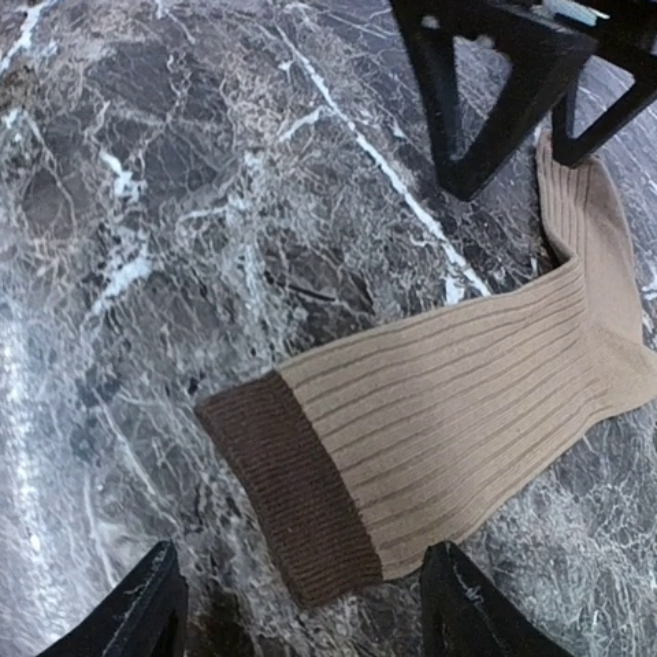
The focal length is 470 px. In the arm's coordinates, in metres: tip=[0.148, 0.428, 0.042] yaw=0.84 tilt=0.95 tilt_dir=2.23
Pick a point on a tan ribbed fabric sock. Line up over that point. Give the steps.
Tan ribbed fabric sock: at (379, 445)
Spot straight below the gripper: (279, 565)
Error right in the image ≈ 0.032 m
Error up in the image ≈ 0.038 m
Image right, in the arm's axes = (cos(yaw), sin(yaw)) = (cos(0.84), sin(0.84)) = (0.667, 0.745)
Image up, in the arm's axes = (-sin(yaw), cos(yaw)) = (-0.745, 0.667)
Move = error right · image right + error up · image up = 0.032 · (0.667, 0.745) + 0.038 · (-0.745, 0.667) = (-0.007, 0.049) m
Goal = tip + move = (0.148, 0.428) + (-0.007, 0.049) = (0.141, 0.477) m
Length of the move = √((-0.007)² + 0.049²) = 0.049 m
Lined up to begin with (within 0.02 m)? 0.049 ≥ 0.02, so no
